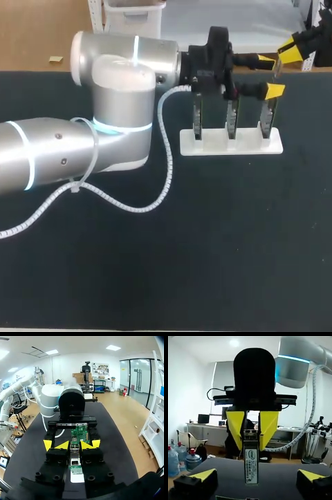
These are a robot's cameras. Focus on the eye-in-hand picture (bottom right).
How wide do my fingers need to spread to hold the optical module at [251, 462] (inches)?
Probably around 0.5 in.

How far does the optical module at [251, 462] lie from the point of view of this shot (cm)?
It's about 9.9 cm away.

